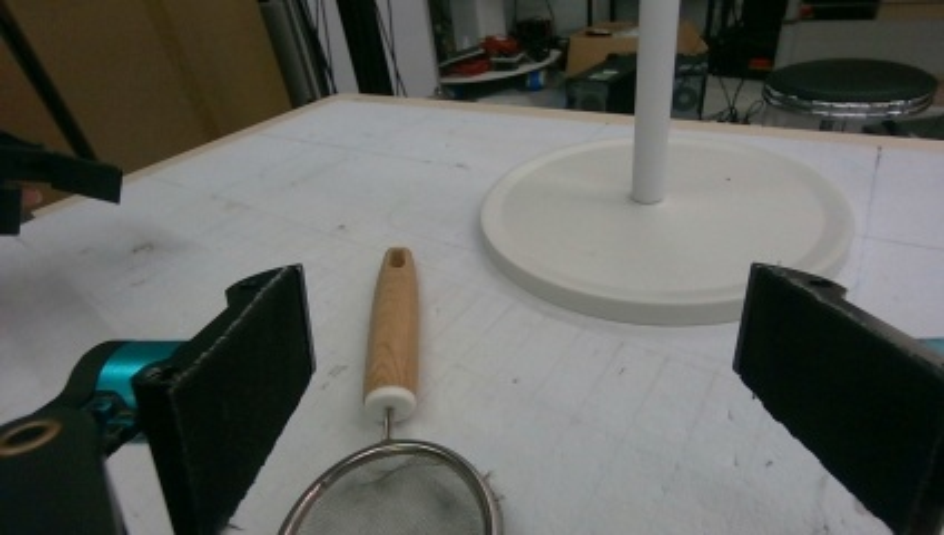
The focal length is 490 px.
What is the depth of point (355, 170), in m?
0.433
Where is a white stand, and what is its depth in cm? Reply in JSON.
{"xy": [640, 261], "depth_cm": 23.9}
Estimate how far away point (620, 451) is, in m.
0.169
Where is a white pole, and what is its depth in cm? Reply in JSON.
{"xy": [657, 139], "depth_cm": 26.7}
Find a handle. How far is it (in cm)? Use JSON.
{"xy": [390, 373], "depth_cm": 19.1}
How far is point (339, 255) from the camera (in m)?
0.311
